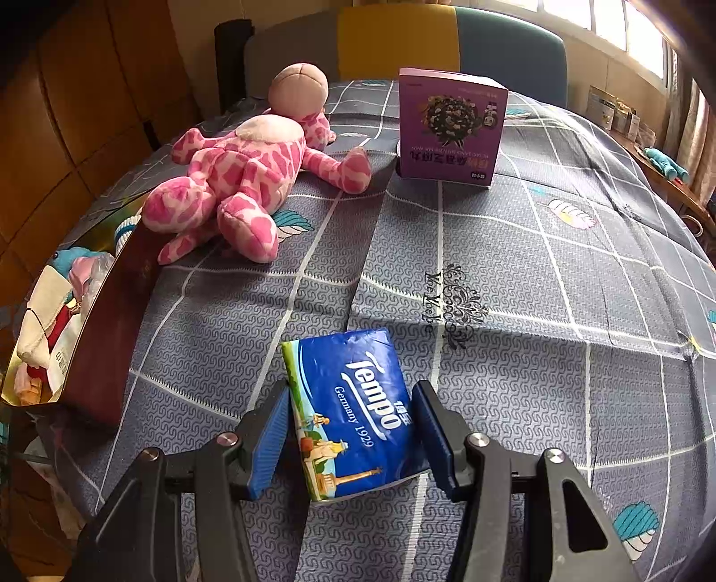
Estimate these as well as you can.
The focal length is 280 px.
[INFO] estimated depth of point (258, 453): 7.3 centimetres
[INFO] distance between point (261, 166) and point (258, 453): 19.8 centimetres
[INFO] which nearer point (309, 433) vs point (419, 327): point (309, 433)
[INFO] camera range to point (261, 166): 18.5 centimetres
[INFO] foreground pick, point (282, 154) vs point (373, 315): point (373, 315)
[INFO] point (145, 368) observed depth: 15.6 centimetres
